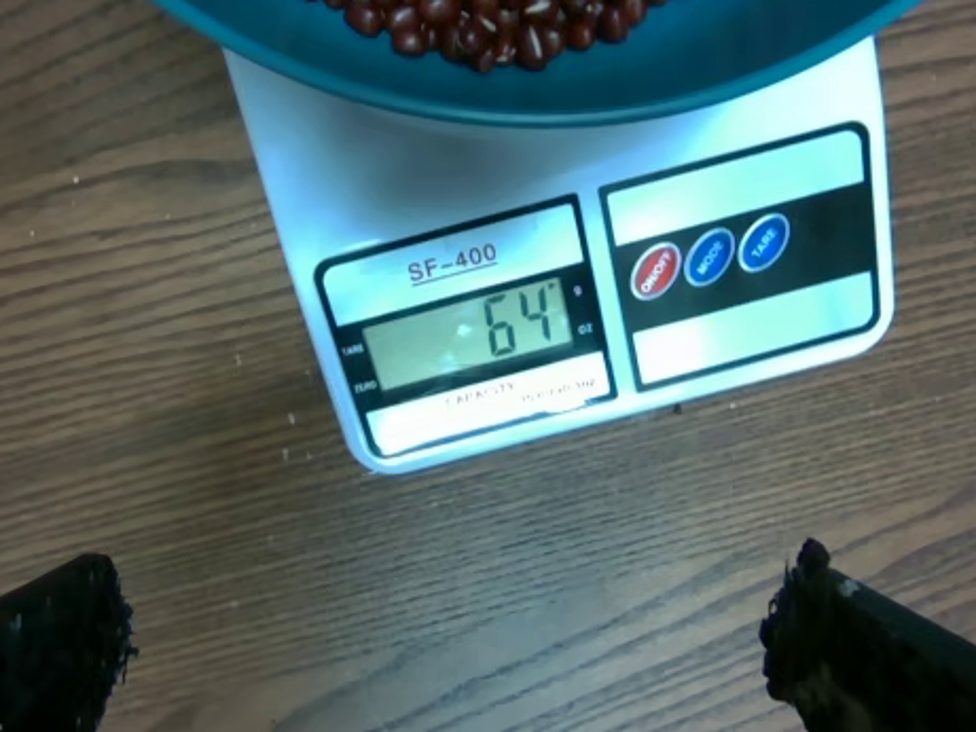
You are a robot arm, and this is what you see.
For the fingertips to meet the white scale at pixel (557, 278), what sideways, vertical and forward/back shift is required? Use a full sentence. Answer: The move is 24 mm right, 12 mm up and 96 mm forward.
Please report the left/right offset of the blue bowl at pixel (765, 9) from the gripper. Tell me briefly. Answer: For the blue bowl: 52 mm right.
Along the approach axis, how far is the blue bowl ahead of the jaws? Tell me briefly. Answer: I'd say 59 mm.
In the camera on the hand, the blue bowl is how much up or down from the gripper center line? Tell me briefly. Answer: That's 74 mm up, gripper frame.
